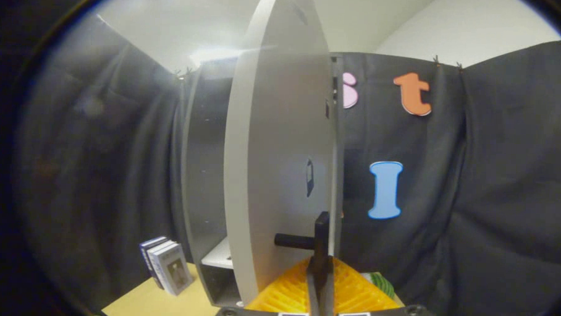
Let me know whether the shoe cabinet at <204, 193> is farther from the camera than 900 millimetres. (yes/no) No
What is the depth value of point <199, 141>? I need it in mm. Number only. 526
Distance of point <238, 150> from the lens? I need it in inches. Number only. 4.1
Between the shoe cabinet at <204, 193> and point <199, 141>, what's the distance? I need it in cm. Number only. 16.7
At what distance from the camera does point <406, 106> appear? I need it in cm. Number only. 76.5
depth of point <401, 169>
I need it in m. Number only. 0.772
